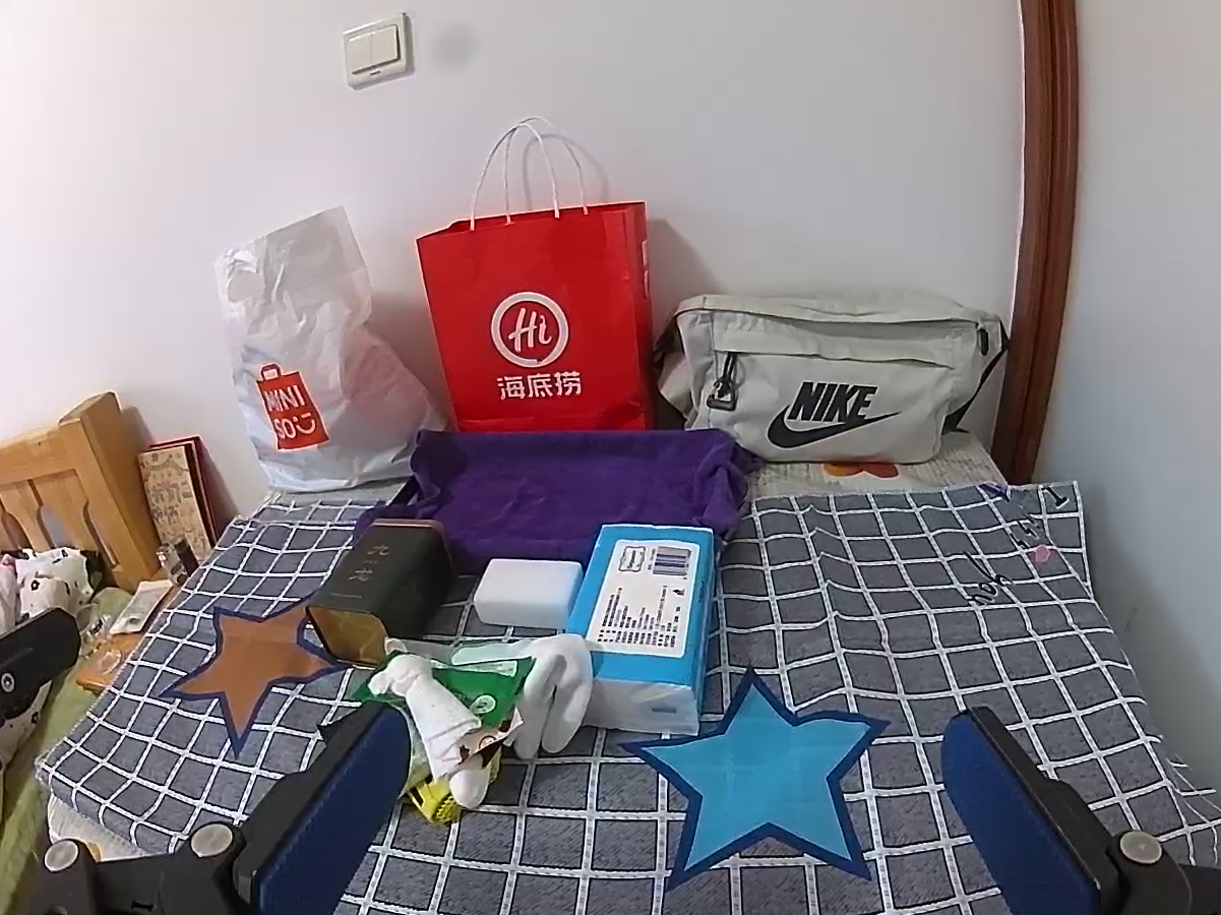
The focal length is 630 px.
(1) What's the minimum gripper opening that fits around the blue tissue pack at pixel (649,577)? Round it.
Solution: about 9 centimeters
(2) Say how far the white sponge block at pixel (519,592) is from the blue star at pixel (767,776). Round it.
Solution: about 24 centimeters
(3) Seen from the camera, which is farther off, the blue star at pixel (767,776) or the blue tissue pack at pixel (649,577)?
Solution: the blue tissue pack
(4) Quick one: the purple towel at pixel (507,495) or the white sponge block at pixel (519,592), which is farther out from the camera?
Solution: the purple towel
